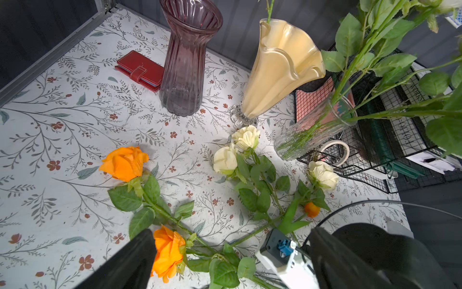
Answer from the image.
<question>Compare the red wallet and the cream-yellow vase: which one is closer to the gripper's fingertips?</question>
<answer>the cream-yellow vase</answer>
<question>Does the orange rose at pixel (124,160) need to move down or up in the image so that it reaches the red wallet?</question>
<answer>up</answer>
<question>Which horizontal direction does the orange rose take toward the cream-yellow vase in this image, right or left?</question>
<answer>right</answer>
<question>would the gripper's fingertips end up short of the orange rose after going 0.3 m forward? (yes/no)</question>
<answer>no</answer>
